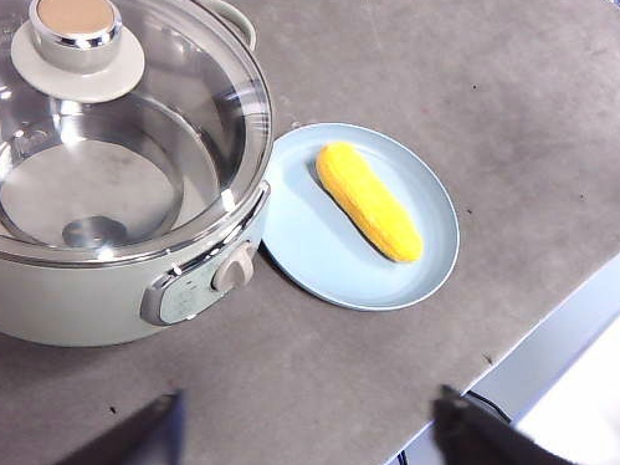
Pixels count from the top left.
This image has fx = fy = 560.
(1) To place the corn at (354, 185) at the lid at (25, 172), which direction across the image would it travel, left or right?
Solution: left
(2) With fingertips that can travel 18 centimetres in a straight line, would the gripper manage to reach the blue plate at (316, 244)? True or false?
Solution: False.
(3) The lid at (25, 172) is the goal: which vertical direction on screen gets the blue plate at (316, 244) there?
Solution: up
